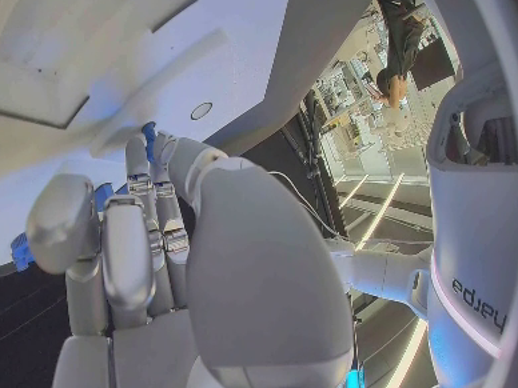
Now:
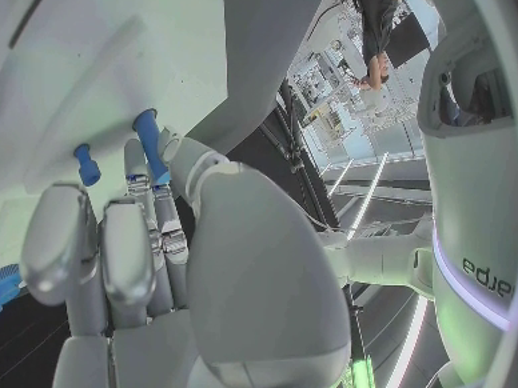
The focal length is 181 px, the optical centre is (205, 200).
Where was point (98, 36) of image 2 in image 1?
[189, 41]
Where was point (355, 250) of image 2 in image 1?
[361, 260]
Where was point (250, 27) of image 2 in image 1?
[293, 47]
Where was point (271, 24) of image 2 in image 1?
[310, 45]
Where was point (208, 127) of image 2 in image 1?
[238, 125]
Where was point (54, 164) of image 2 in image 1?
[120, 136]
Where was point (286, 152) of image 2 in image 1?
[304, 158]
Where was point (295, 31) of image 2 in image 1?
[328, 51]
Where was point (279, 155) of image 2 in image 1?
[297, 159]
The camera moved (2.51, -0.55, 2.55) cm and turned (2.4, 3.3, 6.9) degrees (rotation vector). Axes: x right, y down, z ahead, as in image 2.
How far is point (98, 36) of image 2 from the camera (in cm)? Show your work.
In image 1: (189, 41)
Lens distortion: too large to triangulate
Estimated depth ≈ 5.6 cm
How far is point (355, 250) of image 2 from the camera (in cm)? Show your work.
In image 1: (361, 260)
Lens distortion: too large to triangulate
Estimated depth ≈ 33.0 cm
